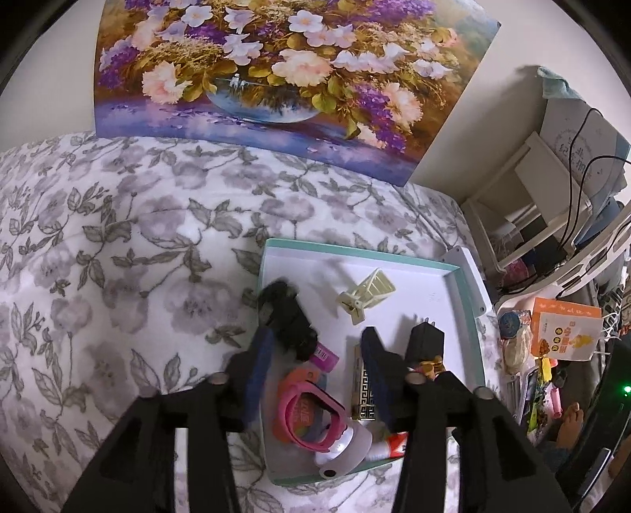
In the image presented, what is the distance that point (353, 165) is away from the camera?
379 millimetres

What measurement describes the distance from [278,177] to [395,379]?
12.17 inches

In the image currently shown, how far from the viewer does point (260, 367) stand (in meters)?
0.090

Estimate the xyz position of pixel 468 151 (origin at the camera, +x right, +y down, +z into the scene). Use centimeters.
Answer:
(34.4, -26.8, 41.3)

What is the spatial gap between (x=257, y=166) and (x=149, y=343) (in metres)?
0.271

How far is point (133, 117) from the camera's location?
9.77 inches

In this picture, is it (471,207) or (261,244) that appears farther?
(471,207)

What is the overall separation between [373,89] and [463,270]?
30.3 centimetres

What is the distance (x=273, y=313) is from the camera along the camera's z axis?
0.206 meters

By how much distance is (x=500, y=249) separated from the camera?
0.597m

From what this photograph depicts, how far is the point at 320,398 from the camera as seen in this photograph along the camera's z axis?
0.176 m

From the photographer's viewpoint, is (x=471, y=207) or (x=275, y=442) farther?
(x=471, y=207)

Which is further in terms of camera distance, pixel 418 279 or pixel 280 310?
pixel 418 279

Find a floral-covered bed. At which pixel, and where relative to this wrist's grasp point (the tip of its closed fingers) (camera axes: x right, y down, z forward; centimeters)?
(119, 244), offset (-21.6, -6.4, 7.3)

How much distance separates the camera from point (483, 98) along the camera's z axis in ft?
0.972

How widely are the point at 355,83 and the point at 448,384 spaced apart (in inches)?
14.46

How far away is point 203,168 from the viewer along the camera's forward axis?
288 mm

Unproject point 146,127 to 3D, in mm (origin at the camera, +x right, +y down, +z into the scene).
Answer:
(-272, -232, 270)
